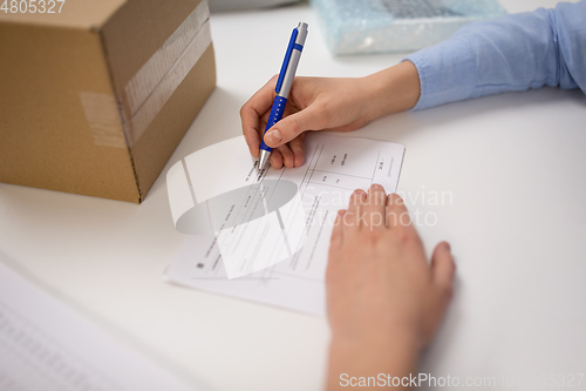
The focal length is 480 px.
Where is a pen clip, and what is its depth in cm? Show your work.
Position in the image: (286, 61)
Endpoints: (277, 93), (295, 28)
Apparent size = √((295 - 277)² + (93 - 28)²) = 67 px
Actual size ≈ 5.3 cm
Distance = focal length · actual size / apparent size = 480 · 5.3 / 67 = 38.0 cm
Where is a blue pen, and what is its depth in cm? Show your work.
Position in the image: (284, 86)
Endpoints: (259, 170), (302, 22)
Apparent size = √((302 - 259)² + (170 - 22)²) = 154 px
Actual size ≈ 12.1 cm
Distance = focal length · actual size / apparent size = 480 · 12.1 / 154 = 37.7 cm
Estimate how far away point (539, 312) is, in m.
0.300
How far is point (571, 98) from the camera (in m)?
0.437
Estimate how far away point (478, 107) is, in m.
0.433
